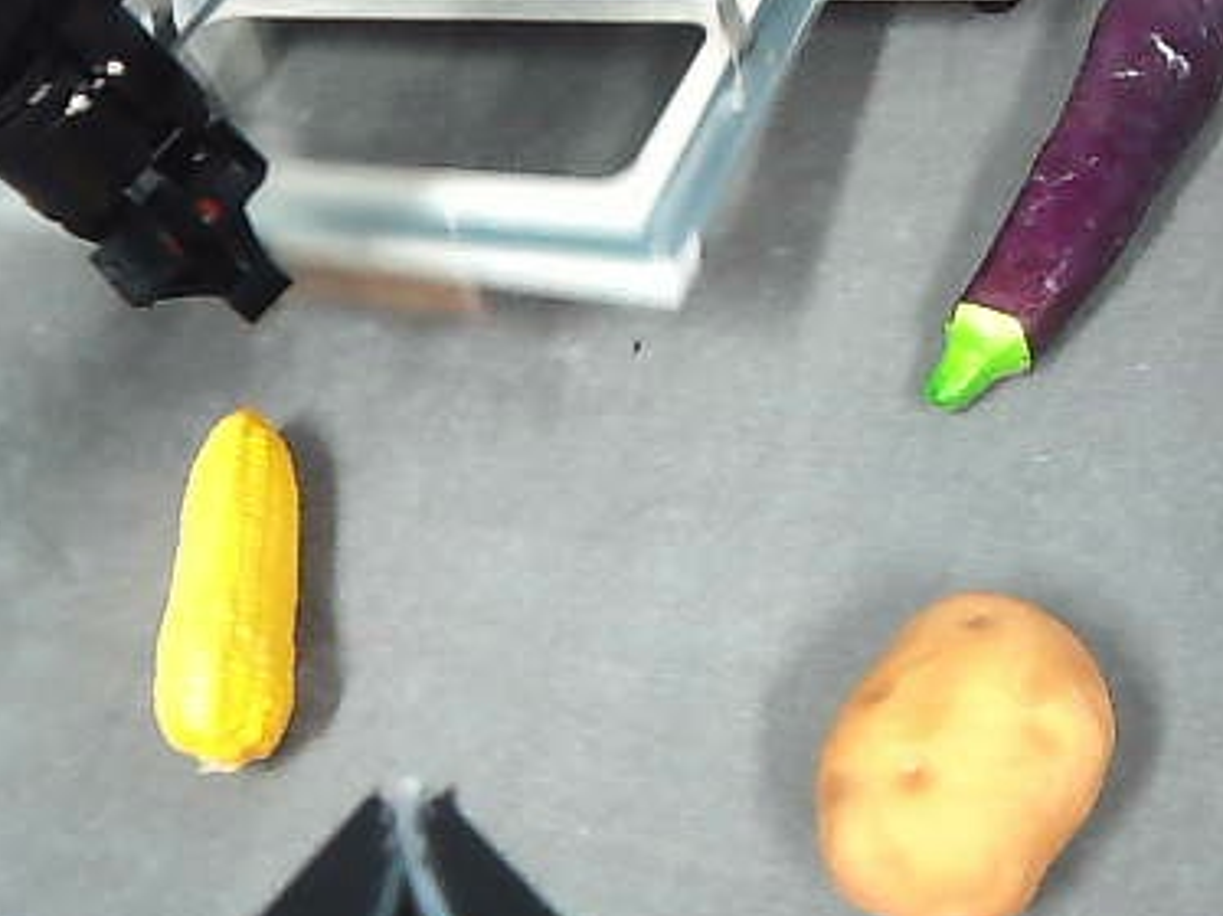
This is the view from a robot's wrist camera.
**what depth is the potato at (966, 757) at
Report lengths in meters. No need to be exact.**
Around 0.36 m

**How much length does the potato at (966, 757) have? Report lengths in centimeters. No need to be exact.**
Around 9 cm

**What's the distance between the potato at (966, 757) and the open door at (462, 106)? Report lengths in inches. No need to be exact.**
Around 14 in

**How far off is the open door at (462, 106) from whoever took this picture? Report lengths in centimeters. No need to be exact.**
Around 61 cm

